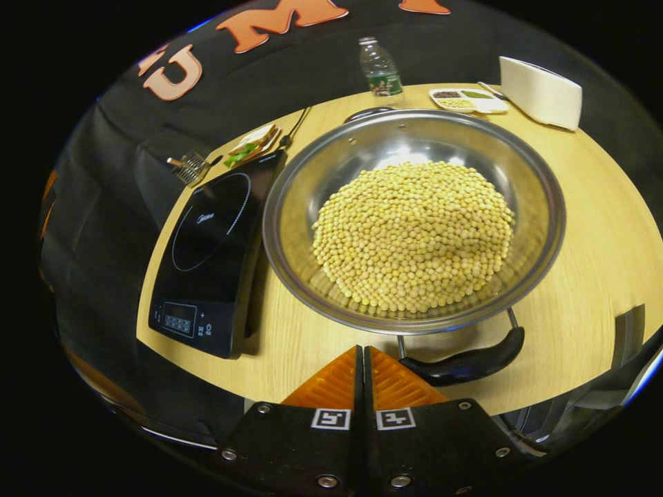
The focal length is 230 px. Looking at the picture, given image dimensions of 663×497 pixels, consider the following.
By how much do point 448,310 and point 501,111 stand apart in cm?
42.2

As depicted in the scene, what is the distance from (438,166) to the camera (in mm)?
212

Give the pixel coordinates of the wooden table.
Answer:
[601, 275]

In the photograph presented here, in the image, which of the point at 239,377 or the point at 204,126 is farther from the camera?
the point at 204,126

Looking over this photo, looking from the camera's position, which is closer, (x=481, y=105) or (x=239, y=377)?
(x=239, y=377)

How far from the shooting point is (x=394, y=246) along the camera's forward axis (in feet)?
0.627

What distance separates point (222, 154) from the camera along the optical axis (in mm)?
564

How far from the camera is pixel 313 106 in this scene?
1.685 feet

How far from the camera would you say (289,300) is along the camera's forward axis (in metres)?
0.226

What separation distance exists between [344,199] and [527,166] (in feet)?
0.648

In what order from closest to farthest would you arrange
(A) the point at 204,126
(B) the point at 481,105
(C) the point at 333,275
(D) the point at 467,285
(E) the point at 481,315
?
1. (E) the point at 481,315
2. (D) the point at 467,285
3. (C) the point at 333,275
4. (B) the point at 481,105
5. (A) the point at 204,126

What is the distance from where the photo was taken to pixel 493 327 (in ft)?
0.438

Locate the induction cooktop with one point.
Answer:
[210,248]

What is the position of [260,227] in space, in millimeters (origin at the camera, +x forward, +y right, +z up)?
(248, -83, 28)

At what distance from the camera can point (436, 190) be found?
19.9cm

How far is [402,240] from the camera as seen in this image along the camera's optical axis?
191 mm

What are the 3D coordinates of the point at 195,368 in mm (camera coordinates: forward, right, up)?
(237, -214, -198)

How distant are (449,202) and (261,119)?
723 mm

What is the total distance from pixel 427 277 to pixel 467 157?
163mm
